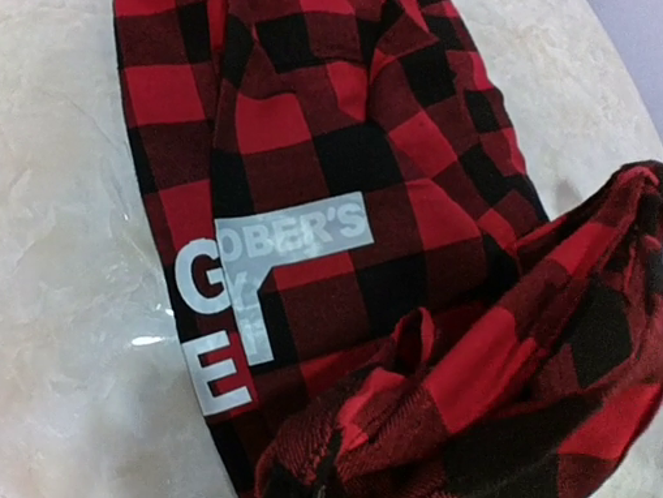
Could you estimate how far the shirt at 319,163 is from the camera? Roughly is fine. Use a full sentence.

The shirt at 319,163 lies at roughly 22 centimetres from the camera.

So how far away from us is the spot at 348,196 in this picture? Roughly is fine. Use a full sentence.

The distance between the lens and the spot at 348,196 is 22 centimetres.

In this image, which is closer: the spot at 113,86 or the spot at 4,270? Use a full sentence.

Between the spot at 113,86 and the spot at 4,270, the one that comes first in depth is the spot at 4,270.

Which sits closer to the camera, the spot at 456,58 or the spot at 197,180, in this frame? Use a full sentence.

Comparing the spot at 456,58 and the spot at 197,180, the smaller distance from the camera belongs to the spot at 197,180.

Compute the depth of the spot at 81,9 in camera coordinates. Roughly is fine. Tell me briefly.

The spot at 81,9 is at a depth of 22 centimetres.

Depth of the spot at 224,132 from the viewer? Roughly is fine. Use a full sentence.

The range from the camera to the spot at 224,132 is 22 centimetres.

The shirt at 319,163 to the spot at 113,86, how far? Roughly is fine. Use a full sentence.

Going straight from the shirt at 319,163 to the spot at 113,86 covers 13 centimetres.

